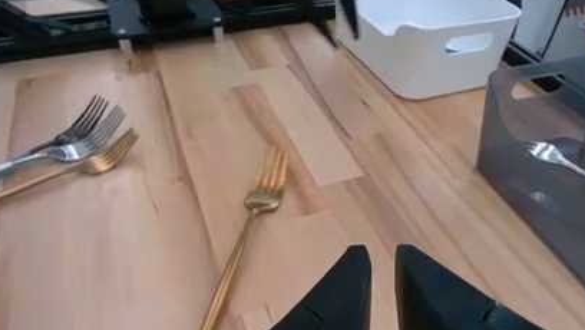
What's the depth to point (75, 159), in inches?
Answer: I'd say 16 inches.
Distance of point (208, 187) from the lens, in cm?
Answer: Somewhere near 38 centimeters.
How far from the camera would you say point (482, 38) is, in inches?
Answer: The depth is 18 inches.
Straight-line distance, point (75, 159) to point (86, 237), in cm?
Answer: Somewhere around 8 centimeters.
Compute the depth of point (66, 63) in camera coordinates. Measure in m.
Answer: Roughly 0.54 meters from the viewpoint.
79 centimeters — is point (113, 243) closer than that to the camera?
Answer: yes
